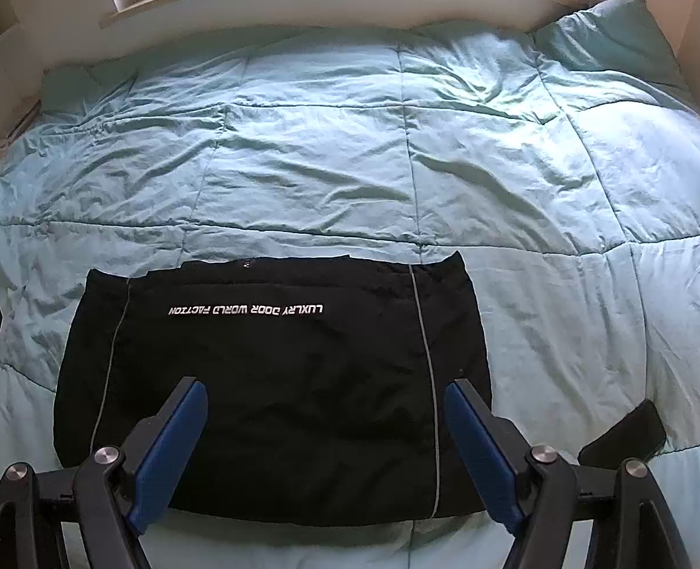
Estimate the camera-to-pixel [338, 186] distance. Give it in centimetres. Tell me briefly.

It's roughly 53.7cm from the lens.

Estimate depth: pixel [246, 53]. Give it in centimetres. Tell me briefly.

It's about 70.7cm away.

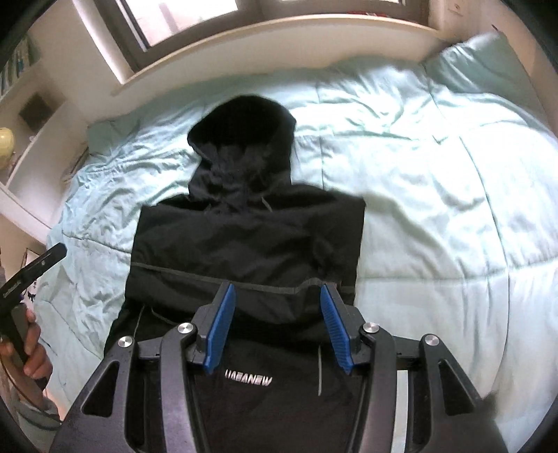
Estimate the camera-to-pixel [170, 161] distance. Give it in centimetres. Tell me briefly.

It's roughly 53.1cm from the lens.

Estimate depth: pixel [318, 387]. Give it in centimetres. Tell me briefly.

It's about 25.1cm away.

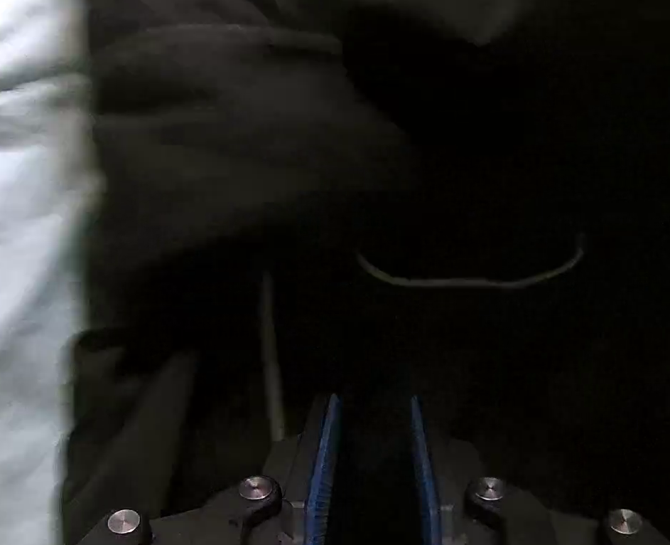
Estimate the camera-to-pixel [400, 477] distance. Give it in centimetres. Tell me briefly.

It's roughly 13.0cm from the lens.

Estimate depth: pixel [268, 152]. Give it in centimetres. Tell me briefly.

It's about 13.3cm away.

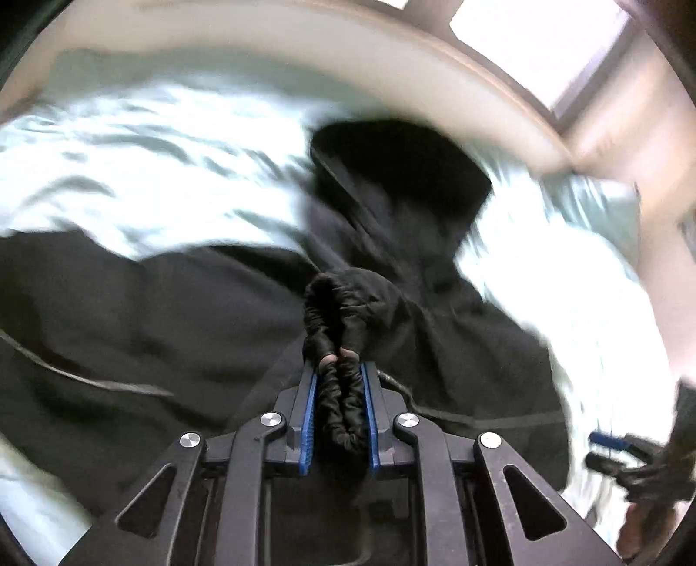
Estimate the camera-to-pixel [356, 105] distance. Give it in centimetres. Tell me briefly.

It's roughly 37.4cm from the lens.

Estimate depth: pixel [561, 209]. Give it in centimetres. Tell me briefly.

It's about 50.0cm away.

